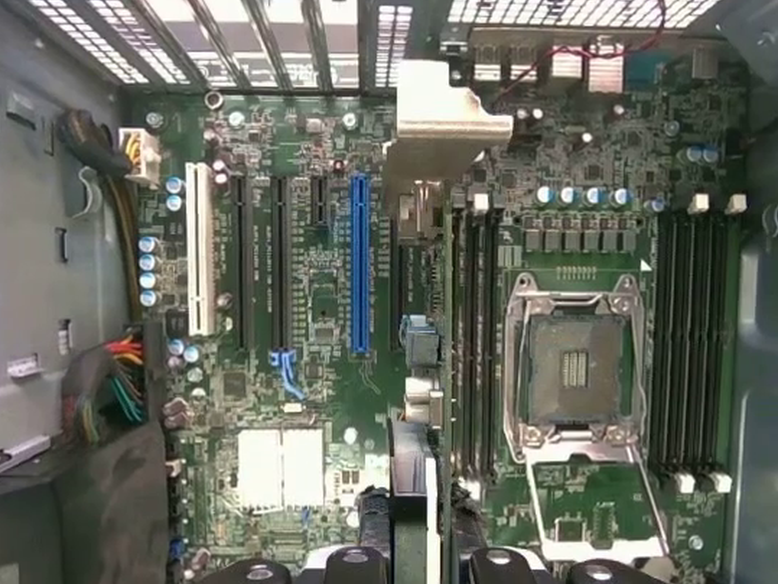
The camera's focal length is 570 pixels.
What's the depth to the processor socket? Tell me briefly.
Looks like 30.6 cm.
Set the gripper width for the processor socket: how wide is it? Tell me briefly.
7.5 cm, roughly.
